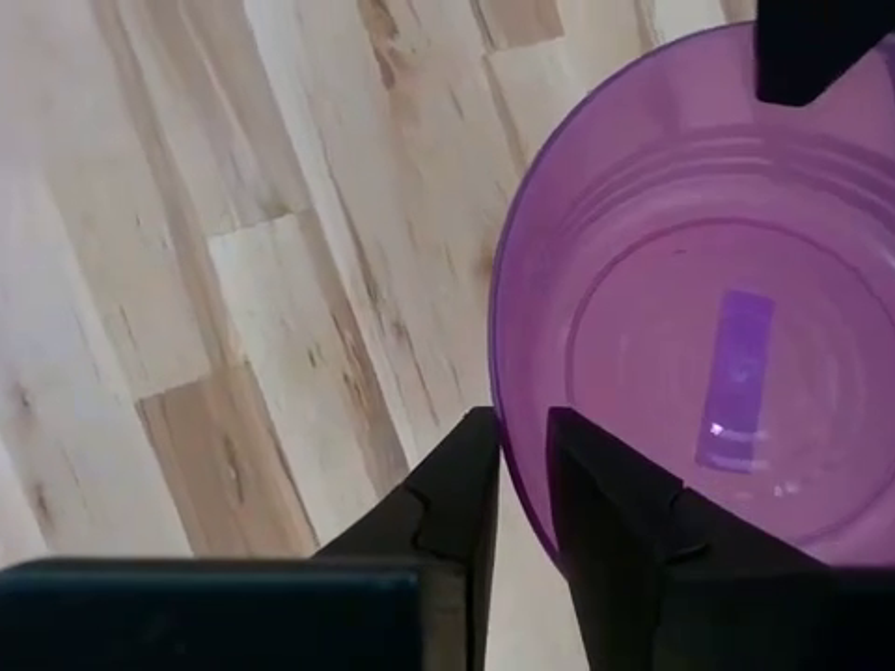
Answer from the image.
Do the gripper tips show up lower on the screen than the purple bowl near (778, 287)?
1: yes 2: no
1
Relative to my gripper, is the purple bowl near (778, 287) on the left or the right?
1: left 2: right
2
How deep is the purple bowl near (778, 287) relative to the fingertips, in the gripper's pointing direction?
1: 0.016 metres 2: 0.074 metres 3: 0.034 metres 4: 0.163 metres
3
